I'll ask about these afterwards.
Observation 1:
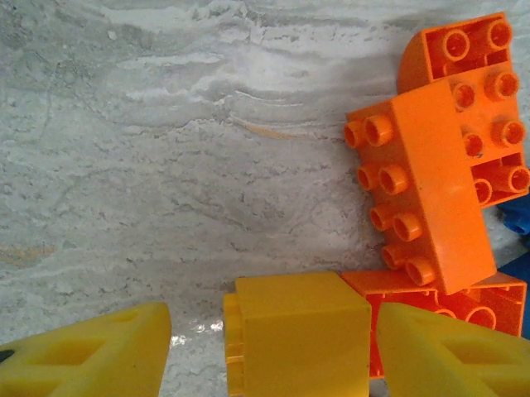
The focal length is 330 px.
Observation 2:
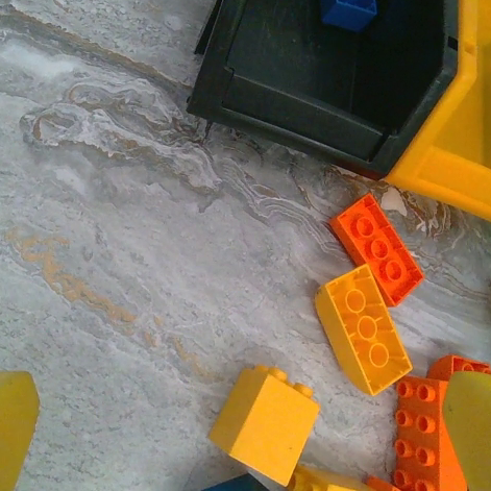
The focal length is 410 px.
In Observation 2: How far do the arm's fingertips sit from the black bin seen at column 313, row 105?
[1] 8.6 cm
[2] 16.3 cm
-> 2
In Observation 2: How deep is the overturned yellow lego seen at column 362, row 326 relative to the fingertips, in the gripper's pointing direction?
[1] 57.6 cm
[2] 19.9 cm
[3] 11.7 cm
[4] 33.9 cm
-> 3
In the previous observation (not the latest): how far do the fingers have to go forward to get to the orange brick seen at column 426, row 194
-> 1.8 cm
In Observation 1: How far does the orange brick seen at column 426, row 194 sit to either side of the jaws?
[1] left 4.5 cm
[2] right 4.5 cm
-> 2
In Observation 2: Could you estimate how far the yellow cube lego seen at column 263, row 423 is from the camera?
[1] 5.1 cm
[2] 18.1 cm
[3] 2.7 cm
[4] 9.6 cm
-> 2
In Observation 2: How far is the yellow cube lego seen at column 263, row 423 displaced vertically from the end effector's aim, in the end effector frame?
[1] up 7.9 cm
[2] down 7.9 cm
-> 2
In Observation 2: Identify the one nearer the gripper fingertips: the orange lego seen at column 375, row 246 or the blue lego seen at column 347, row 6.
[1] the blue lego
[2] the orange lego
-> 2
